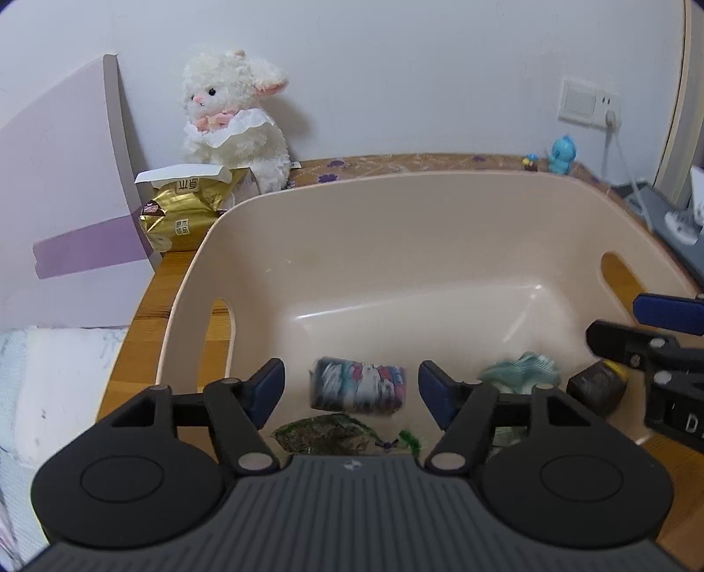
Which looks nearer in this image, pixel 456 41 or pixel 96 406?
pixel 456 41

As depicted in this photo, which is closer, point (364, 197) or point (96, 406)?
point (364, 197)

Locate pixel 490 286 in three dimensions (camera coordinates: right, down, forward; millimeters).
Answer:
(130, -1, 292)

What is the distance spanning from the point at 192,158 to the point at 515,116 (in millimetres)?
544

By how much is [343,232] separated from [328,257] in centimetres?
2.5

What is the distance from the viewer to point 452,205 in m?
0.240

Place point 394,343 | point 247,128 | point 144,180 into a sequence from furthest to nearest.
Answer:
point 247,128
point 144,180
point 394,343

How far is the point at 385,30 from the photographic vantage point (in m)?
0.388

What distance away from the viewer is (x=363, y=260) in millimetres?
264

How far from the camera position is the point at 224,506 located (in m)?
0.045

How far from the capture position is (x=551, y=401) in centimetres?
8.2

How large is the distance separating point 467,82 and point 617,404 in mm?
511

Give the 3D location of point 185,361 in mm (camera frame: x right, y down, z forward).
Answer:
(-80, 36, 141)

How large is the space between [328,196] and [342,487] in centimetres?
19.9

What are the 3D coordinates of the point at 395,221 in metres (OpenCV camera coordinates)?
(0.032, -0.050, 0.243)

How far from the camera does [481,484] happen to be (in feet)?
0.168

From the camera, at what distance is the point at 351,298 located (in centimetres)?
28.7

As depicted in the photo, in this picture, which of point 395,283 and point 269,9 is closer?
point 395,283

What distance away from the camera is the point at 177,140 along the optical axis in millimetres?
483

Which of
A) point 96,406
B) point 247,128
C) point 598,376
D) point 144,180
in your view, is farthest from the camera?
point 96,406

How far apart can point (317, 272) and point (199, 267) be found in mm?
109

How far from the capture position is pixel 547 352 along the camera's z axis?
24.4cm

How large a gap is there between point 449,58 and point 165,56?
0.464 metres
